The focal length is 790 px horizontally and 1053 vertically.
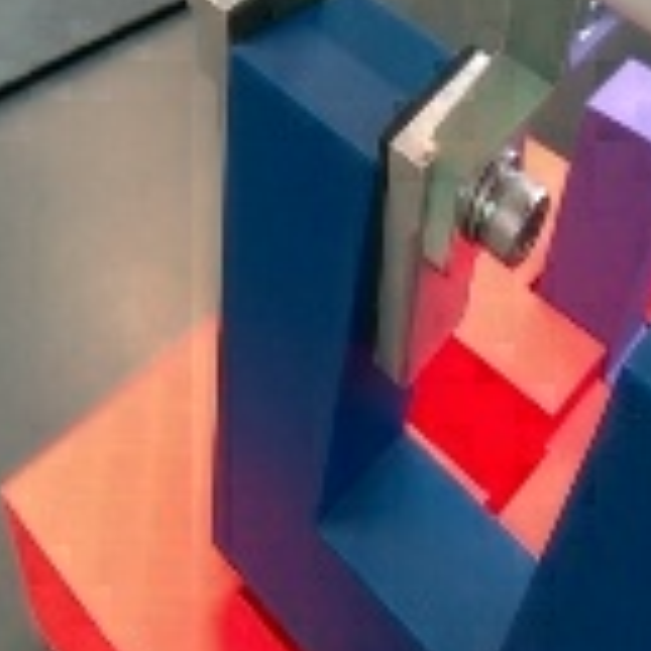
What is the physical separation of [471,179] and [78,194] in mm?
301

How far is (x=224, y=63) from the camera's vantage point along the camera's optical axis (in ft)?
0.438

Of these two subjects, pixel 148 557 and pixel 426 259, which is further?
pixel 148 557

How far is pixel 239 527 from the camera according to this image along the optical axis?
0.178m

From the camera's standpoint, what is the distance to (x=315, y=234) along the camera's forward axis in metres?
0.129

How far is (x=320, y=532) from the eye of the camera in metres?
0.158

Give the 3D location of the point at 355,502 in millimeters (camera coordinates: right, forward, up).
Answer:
(6, 164, -28)

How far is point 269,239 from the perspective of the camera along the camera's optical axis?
138mm

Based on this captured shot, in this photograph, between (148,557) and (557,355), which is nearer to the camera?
(148,557)

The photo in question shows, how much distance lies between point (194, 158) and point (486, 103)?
0.992ft

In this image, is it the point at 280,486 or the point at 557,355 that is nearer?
the point at 280,486

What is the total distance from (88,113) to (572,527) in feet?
1.183

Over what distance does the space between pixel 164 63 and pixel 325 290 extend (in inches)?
13.79

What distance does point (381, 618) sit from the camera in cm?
15.3

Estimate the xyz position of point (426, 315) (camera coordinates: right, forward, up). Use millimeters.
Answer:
(17, 132, 1)

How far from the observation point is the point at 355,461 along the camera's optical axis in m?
0.161

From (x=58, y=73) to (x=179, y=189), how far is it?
0.355 ft

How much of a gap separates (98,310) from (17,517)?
0.441 feet

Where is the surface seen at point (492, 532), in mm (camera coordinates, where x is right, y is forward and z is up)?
(35, 166, -33)

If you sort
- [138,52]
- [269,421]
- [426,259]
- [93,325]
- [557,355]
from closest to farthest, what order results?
[426,259], [269,421], [557,355], [93,325], [138,52]

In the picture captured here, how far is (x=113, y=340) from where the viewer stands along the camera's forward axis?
0.323 metres

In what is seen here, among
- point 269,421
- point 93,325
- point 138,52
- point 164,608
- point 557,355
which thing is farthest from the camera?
point 138,52

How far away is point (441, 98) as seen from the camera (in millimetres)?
119
